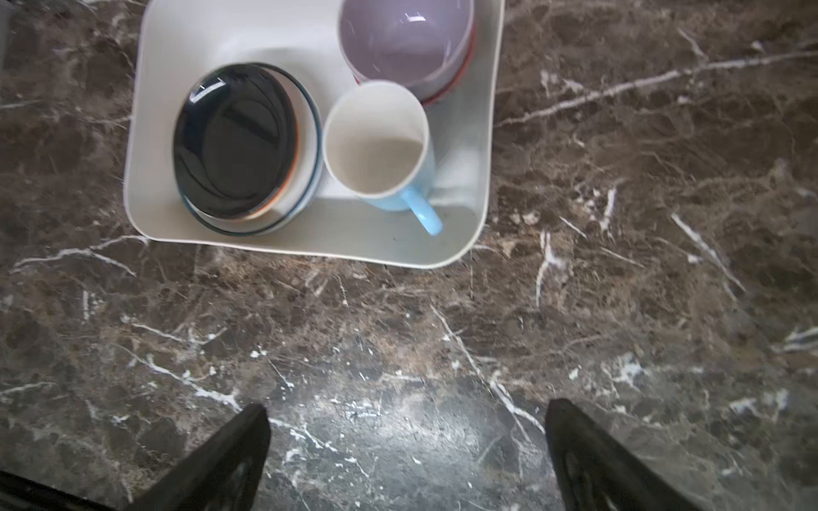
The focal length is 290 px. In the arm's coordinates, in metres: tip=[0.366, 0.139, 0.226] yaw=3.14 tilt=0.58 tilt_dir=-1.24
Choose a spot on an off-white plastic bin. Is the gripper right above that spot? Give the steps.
Off-white plastic bin: pixel (362, 234)
Spot straight below the gripper: (449, 320)
Offset right in the picture: about -0.094 m
Offset up in the picture: about 0.087 m
Picture right, in the arm's axes = (cos(yaw), sin(yaw)) = (cos(3.14), sin(3.14)) = (-1.000, 0.002)
Picture up, in the arm's axes = (-sin(yaw), cos(yaw)) = (-0.002, -1.000)
Move = offset right * picture right + offset up * picture up = -0.094 * (-1.000, 0.002) + 0.087 * (-0.002, -1.000) = (0.094, -0.087) m
Goal = tip + move = (0.366, 0.139) + (0.094, -0.087) = (0.460, 0.052) m
Distance to move = sqrt(0.094^2 + (-0.087)^2) = 0.128 m
Lined up (within 0.02 m)? 0.128 >= 0.02, so no
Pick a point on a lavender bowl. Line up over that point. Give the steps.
Lavender bowl: pixel (407, 39)
Spot straight below the gripper: (449, 320)
Offset right in the picture: about -0.031 m
Offset up in the picture: about 0.255 m
Picture right, in the arm's axes = (cos(yaw), sin(yaw)) = (cos(3.14), sin(3.14)) = (-1.000, 0.002)
Picture up, in the arm's axes = (-sin(yaw), cos(yaw)) = (-0.002, -1.000)
Move = offset right * picture right + offset up * picture up = -0.031 * (-1.000, 0.002) + 0.255 * (-0.002, -1.000) = (0.030, -0.255) m
Goal = tip + move = (0.366, 0.139) + (0.030, -0.255) = (0.396, -0.116) m
Distance to move = sqrt(0.030^2 + (-0.255)^2) = 0.257 m
Lined up to begin with (within 0.02 m)? 0.257 >= 0.02, so no
